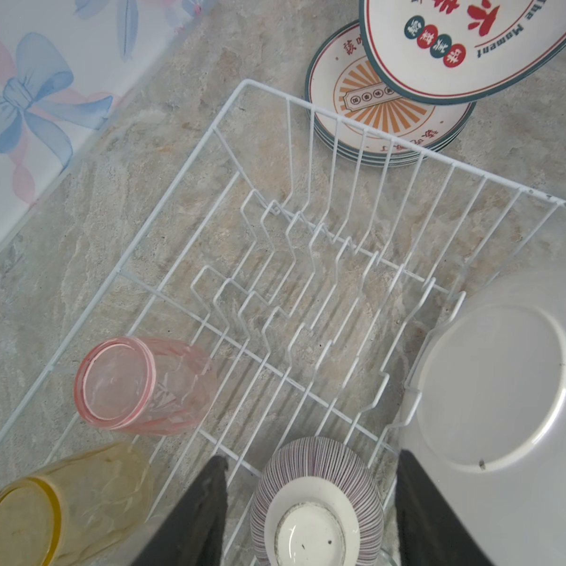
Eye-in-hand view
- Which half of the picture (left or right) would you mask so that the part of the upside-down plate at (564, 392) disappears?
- Right
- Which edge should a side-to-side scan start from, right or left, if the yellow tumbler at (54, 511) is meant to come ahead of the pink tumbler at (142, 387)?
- Left
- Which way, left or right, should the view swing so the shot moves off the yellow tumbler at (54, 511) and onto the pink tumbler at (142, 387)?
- Right
